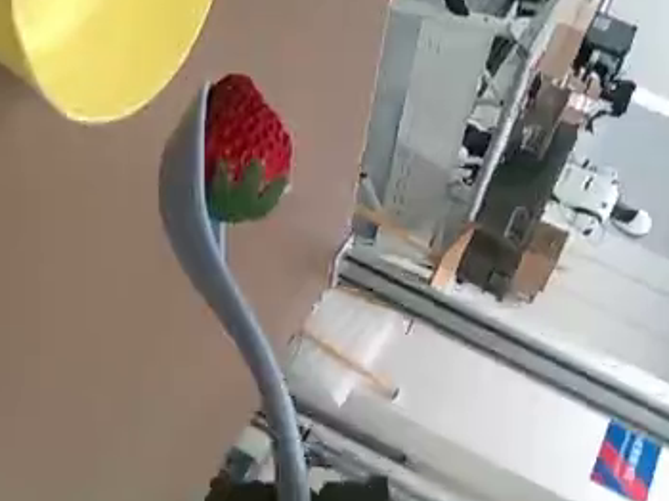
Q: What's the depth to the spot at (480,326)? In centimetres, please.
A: 96.8 cm
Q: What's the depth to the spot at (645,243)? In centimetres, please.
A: 532.6 cm
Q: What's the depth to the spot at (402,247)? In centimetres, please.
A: 345.5 cm
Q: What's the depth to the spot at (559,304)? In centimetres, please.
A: 499.0 cm
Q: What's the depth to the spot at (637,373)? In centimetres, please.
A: 414.9 cm
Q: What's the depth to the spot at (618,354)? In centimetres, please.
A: 480.8 cm
